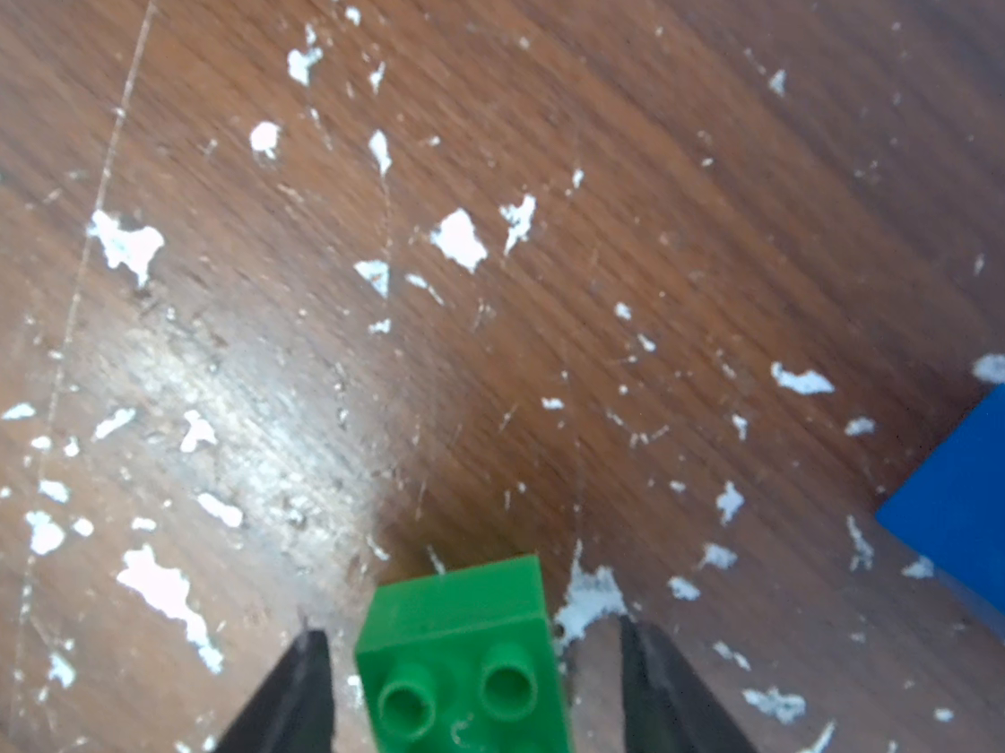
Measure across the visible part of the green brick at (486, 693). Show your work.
Actual size ≈ 2.8 cm
Edges: (369, 716), (558, 680)
Apparent size = √((558 − 369)² + (716 − 680)²) = 192 px
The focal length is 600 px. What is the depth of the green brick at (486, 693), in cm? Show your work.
Depth = focal length × actual size / apparent size = 600 × 2.8 / 192 = 8.8 cm
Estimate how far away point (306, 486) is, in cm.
11.2
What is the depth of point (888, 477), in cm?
10.7
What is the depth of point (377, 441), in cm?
11.0
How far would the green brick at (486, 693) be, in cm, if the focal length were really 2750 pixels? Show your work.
Depth = focal length × actual size / apparent size = 2750 × 2.8 / 192 = 40.1 cm
